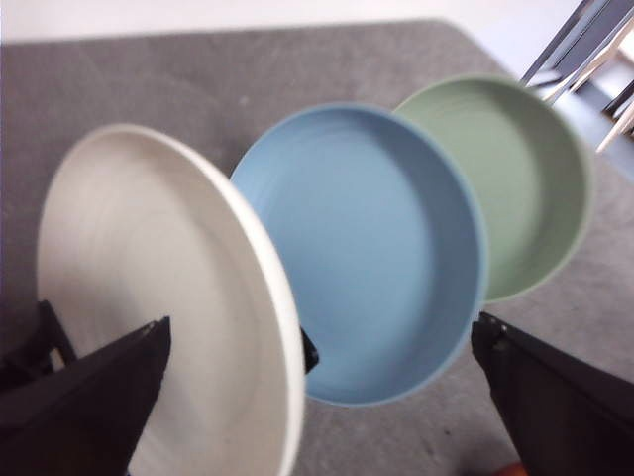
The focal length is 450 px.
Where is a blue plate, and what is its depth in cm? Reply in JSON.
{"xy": [370, 217], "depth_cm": 31.0}
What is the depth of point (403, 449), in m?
0.078
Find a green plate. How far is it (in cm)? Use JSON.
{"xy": [525, 164], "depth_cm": 38.2}
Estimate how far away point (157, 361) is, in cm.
10.9
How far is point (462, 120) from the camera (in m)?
0.402
